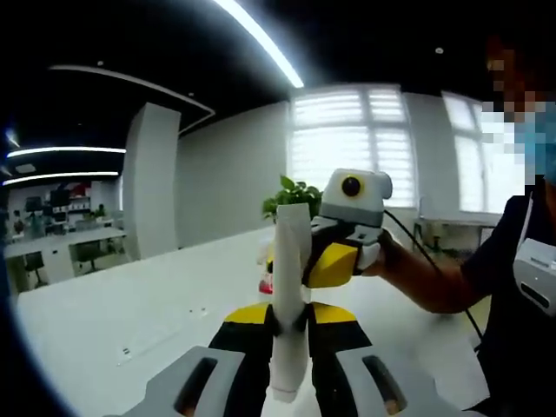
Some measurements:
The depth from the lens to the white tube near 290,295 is 0.10 m.
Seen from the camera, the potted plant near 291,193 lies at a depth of 0.93 m.
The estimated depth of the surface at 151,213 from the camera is 2.08 m.
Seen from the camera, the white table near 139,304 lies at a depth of 0.34 m.
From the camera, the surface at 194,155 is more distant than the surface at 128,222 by 1.26 m.
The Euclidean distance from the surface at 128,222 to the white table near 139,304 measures 2.50 m.
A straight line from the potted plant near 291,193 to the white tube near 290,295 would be 0.86 m long.
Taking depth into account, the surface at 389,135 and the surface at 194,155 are 3.45 m apart.
